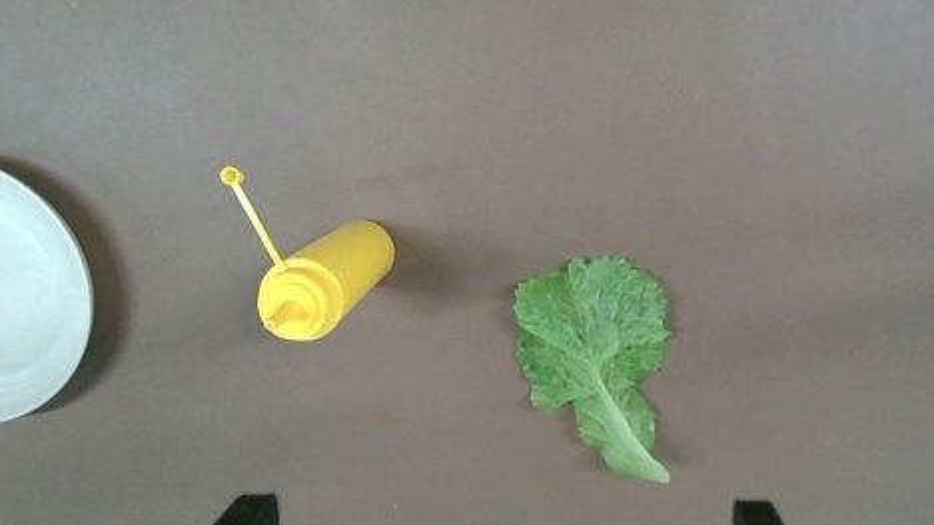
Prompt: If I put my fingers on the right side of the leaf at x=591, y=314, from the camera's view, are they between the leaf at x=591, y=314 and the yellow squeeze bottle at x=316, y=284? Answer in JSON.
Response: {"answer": "no"}

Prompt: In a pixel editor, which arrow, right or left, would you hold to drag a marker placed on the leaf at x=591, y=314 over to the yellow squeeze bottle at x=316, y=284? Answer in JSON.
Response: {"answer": "left"}

